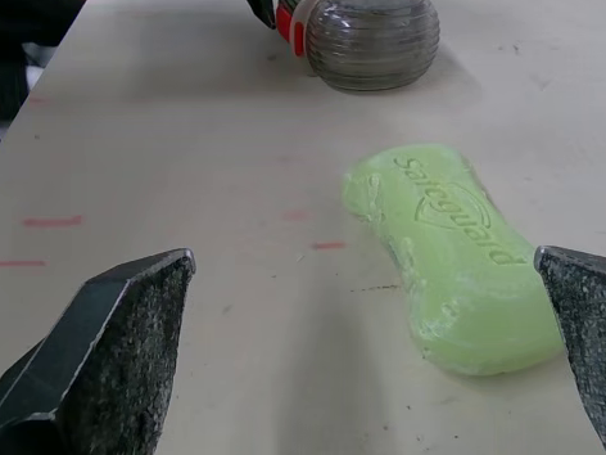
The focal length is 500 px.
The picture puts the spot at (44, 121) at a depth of 23.1 cm.
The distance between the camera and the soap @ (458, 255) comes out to 14.4 cm.
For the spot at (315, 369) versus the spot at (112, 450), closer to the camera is the spot at (112, 450).
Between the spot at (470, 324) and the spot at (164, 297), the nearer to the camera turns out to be the spot at (164, 297).
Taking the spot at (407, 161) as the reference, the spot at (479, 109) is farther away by 8.0 cm.
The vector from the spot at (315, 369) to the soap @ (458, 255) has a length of 5.2 cm.
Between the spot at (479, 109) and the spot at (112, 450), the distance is 23.3 cm.
